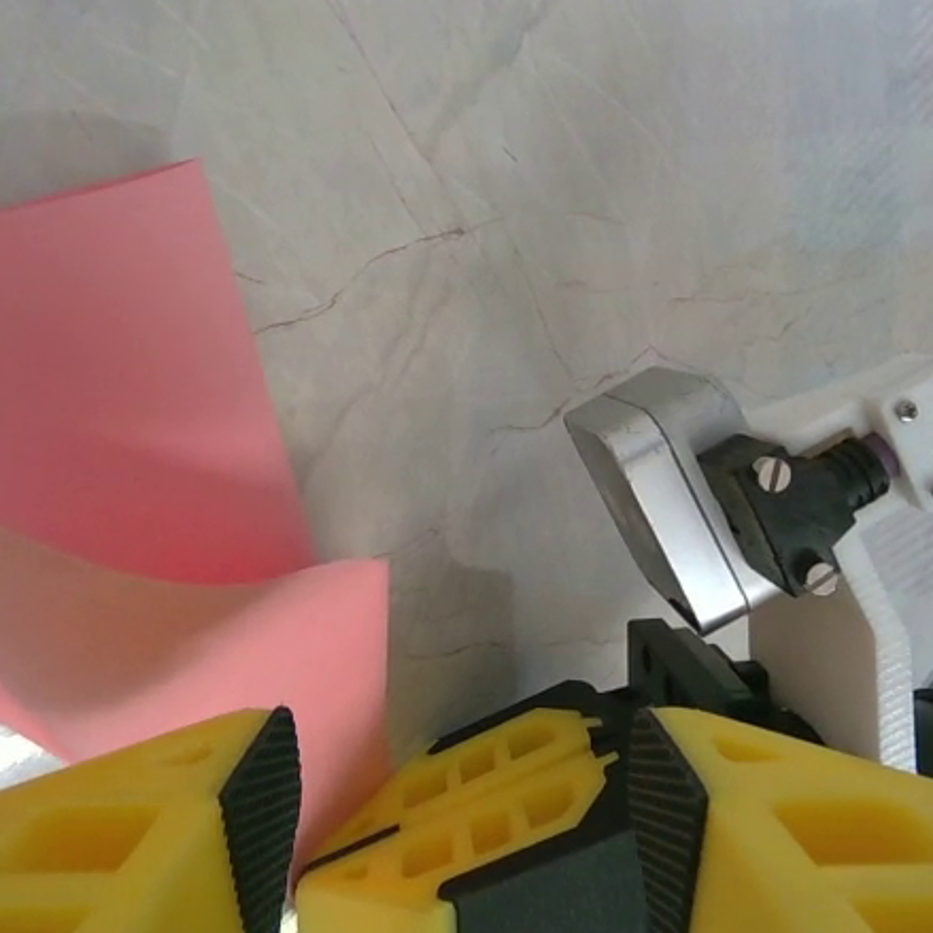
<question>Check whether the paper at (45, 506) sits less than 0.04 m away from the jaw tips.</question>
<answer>Nope.</answer>
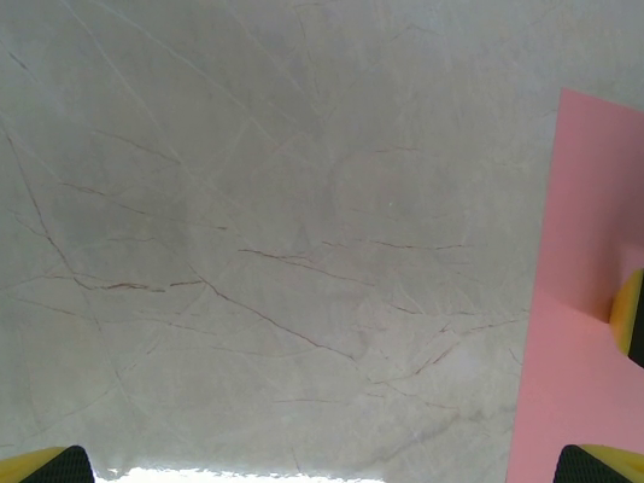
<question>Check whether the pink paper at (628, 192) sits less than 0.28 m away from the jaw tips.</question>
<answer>Yep.</answer>
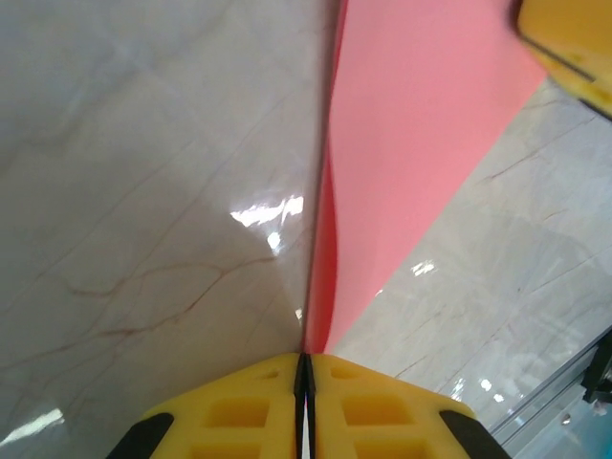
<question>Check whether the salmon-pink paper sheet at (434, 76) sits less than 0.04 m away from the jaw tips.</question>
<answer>Nope.</answer>
